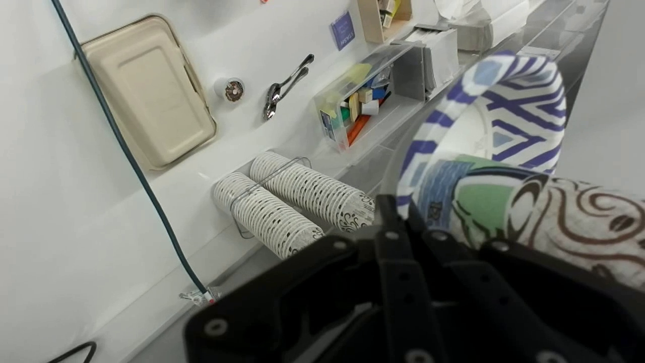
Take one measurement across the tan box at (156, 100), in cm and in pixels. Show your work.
Physical span ≈ 21.5 cm
Edge pixels: (122, 28), (183, 154)
Apparent span = √((183 − 122)² + (154 − 28)²) = 140 px
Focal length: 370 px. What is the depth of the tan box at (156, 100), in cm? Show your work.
Distance = focal length × physical span / apparent span = 370 × 21.5 / 140 = 56.8 cm
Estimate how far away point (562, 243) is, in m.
0.141
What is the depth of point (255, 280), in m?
0.103
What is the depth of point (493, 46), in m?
1.188
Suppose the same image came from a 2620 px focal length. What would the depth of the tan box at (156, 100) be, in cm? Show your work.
Distance = focal length × physical span / apparent span = 2620 × 21.5 / 140 = 402.4 cm
